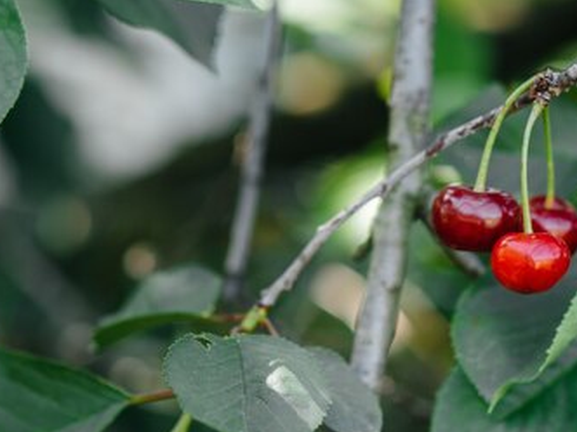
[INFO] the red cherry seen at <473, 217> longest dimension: 2 centimeters
